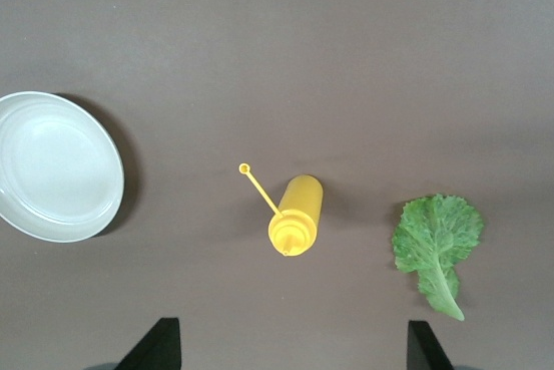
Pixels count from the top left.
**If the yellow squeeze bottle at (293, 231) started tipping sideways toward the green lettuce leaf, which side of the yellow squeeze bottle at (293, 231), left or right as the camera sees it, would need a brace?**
Right.

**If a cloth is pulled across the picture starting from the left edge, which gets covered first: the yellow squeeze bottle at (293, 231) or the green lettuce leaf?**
The yellow squeeze bottle.

